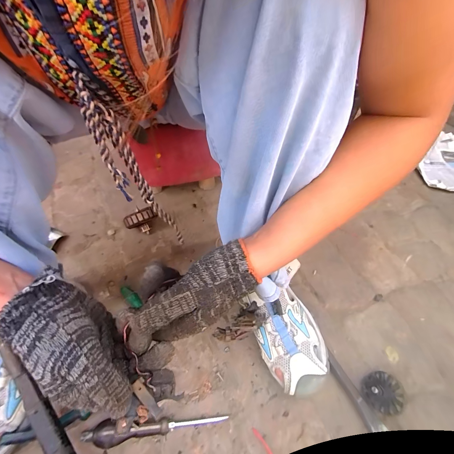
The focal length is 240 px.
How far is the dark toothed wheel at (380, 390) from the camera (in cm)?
36.2
